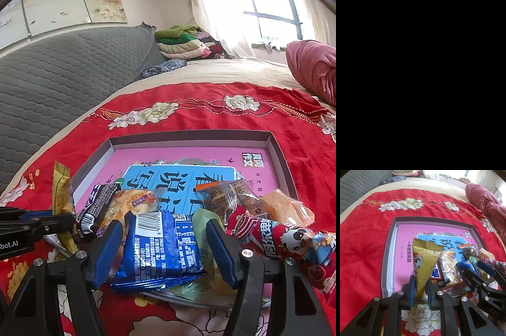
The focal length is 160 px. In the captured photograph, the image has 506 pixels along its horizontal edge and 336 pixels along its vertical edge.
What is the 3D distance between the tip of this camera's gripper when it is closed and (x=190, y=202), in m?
0.060

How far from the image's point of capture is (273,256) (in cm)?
7.2

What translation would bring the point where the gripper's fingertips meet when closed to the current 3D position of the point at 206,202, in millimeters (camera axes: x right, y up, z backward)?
(42, 10, -37)

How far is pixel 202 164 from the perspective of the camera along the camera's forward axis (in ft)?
0.740

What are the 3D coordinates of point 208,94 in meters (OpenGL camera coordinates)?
(0.119, 0.220, -0.427)

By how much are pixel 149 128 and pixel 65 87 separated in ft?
2.093

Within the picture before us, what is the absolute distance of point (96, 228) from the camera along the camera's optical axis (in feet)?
0.451

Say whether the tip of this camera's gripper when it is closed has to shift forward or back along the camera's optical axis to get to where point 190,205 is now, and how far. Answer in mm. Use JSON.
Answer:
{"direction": "forward", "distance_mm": 49}

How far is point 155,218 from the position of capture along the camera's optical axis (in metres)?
0.122

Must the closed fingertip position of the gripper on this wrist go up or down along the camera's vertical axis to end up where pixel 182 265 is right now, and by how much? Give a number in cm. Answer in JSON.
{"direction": "down", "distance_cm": 1.9}

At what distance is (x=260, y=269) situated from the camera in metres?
0.054

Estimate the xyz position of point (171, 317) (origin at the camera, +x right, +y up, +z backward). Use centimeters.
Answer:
(0.3, -12.3, -8.8)

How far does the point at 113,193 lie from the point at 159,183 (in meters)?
0.066

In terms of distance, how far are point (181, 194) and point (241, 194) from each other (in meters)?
0.077

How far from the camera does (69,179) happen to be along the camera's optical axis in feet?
0.468

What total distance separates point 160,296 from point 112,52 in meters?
1.271

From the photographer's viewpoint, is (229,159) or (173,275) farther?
(229,159)

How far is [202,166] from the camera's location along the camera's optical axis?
0.726ft

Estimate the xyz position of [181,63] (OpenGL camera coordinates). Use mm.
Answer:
(119, 912, -1156)

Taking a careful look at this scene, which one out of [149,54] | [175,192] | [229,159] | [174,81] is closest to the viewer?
[175,192]

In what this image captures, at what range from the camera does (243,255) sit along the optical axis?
65mm

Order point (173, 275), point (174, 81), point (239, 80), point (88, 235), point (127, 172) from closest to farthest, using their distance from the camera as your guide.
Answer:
1. point (173, 275)
2. point (88, 235)
3. point (127, 172)
4. point (239, 80)
5. point (174, 81)

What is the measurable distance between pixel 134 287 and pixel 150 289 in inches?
0.45

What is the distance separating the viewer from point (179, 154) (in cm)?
25.6

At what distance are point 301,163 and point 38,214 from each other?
1.092 feet

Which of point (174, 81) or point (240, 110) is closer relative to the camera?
point (240, 110)
